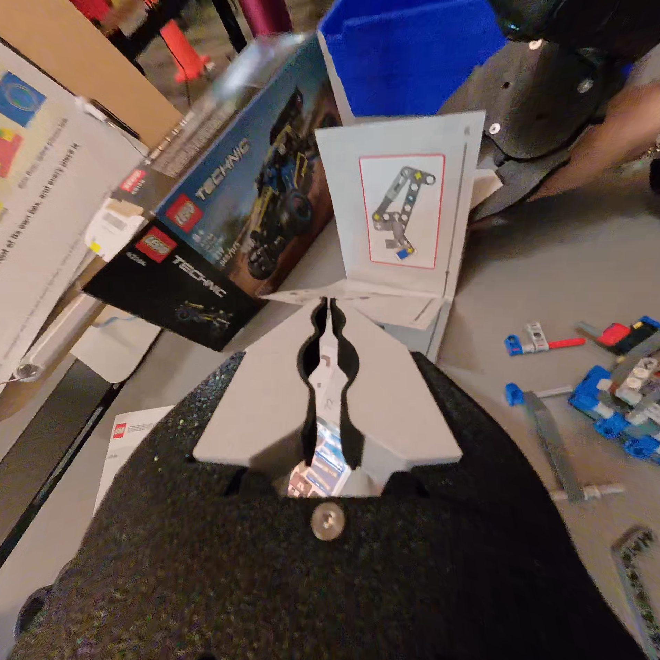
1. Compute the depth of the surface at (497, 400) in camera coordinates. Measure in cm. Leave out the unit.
20.4
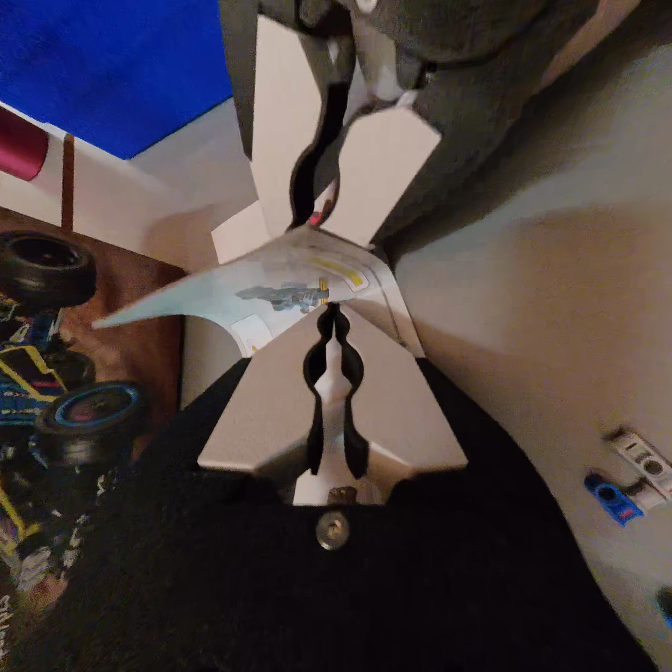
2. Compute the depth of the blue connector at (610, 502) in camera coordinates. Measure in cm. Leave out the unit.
9.9
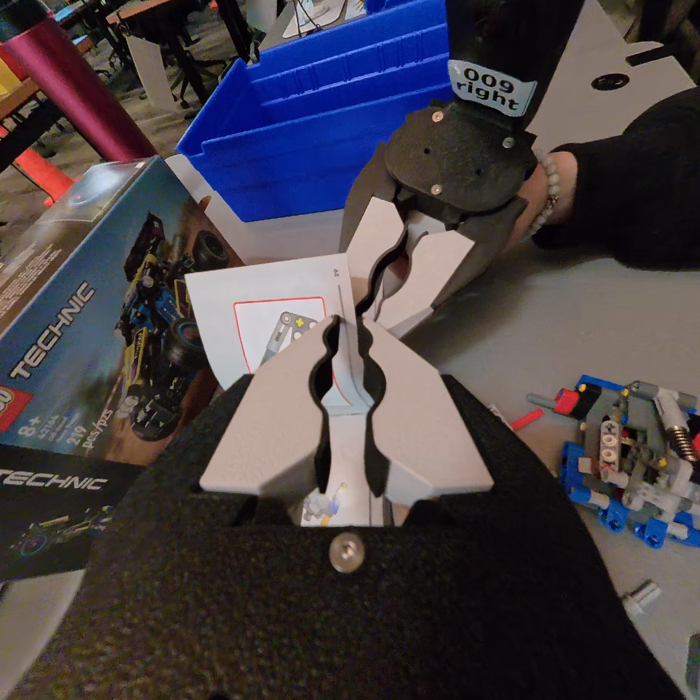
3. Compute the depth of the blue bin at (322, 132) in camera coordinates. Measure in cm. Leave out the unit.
26.9
